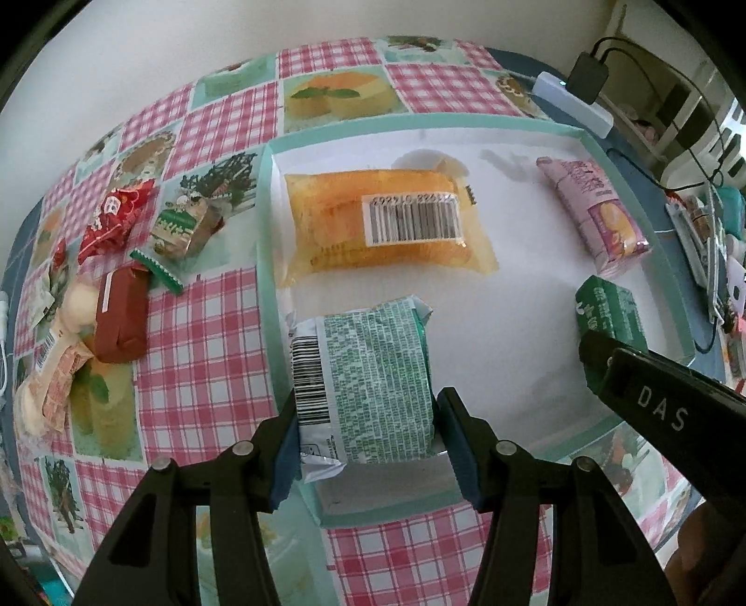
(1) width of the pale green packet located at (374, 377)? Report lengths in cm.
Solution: Measured across, the pale green packet located at (374, 377) comes to 4.9 cm.
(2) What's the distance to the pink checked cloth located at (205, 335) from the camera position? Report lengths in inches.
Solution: The pink checked cloth located at (205, 335) is at a depth of 6.2 in.
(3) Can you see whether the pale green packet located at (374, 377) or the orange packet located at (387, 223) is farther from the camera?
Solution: Looking at the pale green packet located at (374, 377) and the orange packet located at (387, 223), the one further back is the orange packet.
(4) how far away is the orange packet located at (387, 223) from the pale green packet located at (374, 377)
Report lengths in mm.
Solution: The pale green packet located at (374, 377) and the orange packet located at (387, 223) are 71 mm apart.
